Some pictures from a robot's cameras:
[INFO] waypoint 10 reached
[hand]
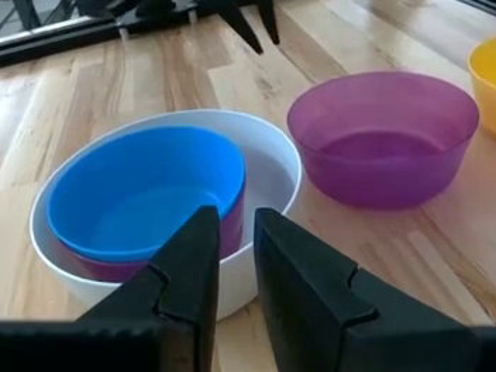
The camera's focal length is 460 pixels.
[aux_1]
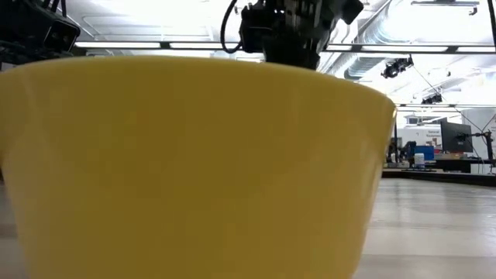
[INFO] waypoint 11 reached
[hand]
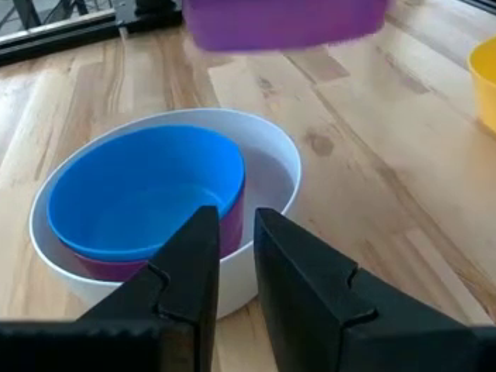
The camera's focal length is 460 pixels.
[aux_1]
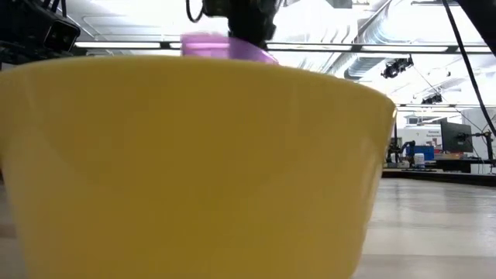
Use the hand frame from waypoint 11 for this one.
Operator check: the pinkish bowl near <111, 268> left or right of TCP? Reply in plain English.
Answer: The pinkish bowl near <111, 268> lies to the gripper's left.
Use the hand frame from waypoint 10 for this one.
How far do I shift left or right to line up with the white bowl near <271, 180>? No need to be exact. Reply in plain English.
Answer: The sideways correction needed to align the end effector with the white bowl near <271, 180> is 4 cm right.
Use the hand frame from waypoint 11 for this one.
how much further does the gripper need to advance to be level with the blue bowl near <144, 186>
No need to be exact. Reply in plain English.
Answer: Counting only the direction the gripper points, the blue bowl near <144, 186> is ahead of the jaw tips by 21 cm.
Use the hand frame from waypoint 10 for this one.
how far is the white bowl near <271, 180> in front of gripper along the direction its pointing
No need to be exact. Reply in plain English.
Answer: Counting only the direction the gripper points, the white bowl near <271, 180> is ahead of the jaw tips by 18 cm.
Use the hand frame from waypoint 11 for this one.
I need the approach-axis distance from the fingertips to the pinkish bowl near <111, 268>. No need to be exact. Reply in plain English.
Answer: The pinkish bowl near <111, 268> lies ahead of the gripper tips, along the gripper axis, by 11 cm.
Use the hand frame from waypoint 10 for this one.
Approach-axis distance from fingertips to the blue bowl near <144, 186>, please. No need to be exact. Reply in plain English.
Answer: Moving straight along its axis, the tool tip reaches the level of the blue bowl near <144, 186> after 21 cm.
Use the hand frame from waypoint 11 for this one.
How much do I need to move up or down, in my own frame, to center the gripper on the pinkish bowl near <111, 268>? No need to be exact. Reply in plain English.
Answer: Measured in the wrist cam image, the pinkish bowl near <111, 268>'s vertical distance from the end effector's aim line is 8 cm down.
